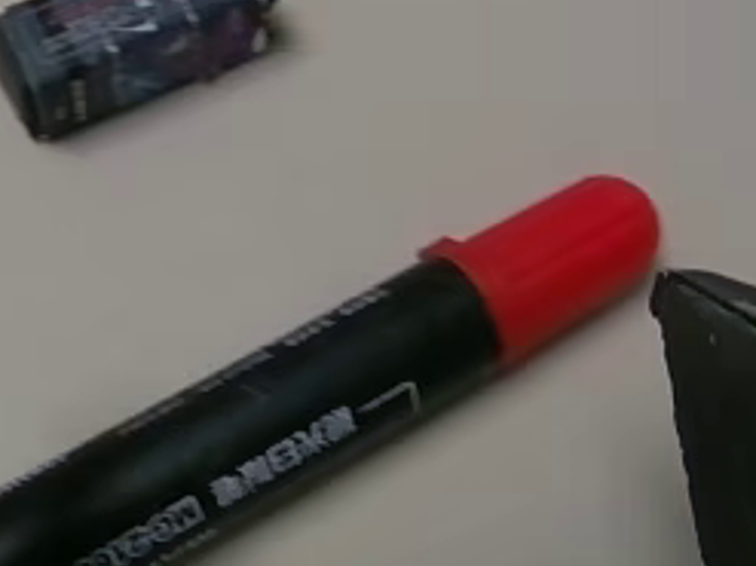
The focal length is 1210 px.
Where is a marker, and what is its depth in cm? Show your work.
Pixel: (71, 536)
Edges: (231, 365), (301, 487)
Apparent span = sqrt((301 - 231)^2 + (487 - 365)^2) = 141 px
Physical span: about 1.8 cm
Distance = focal length * physical span / apparent span = 1210 * 1.8 / 141 = 15.4 cm
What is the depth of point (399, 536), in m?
0.163
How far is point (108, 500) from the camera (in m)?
0.152
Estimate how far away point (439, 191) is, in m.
0.186
